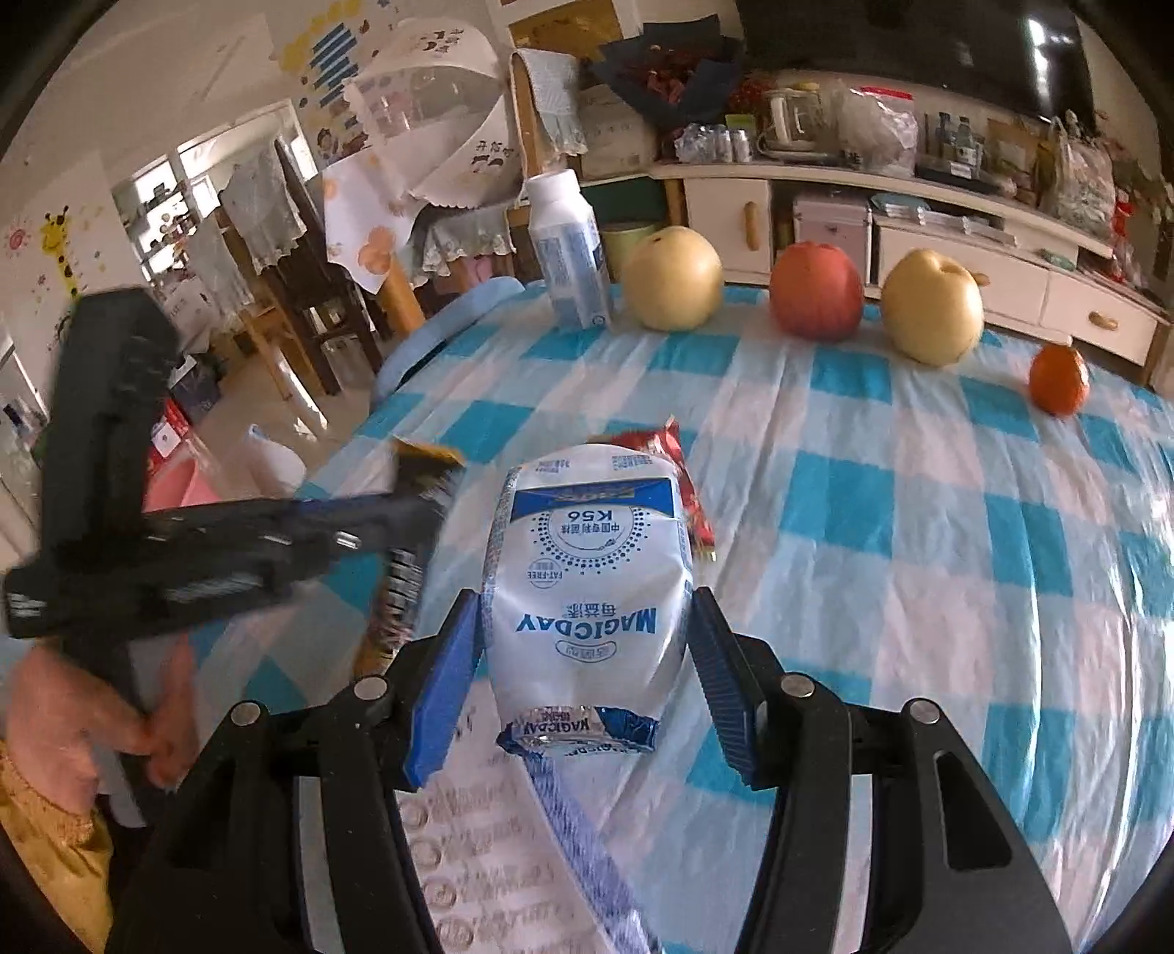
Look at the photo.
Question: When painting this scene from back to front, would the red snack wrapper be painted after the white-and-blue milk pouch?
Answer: no

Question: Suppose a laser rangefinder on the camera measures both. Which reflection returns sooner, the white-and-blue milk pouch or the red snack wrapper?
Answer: the white-and-blue milk pouch

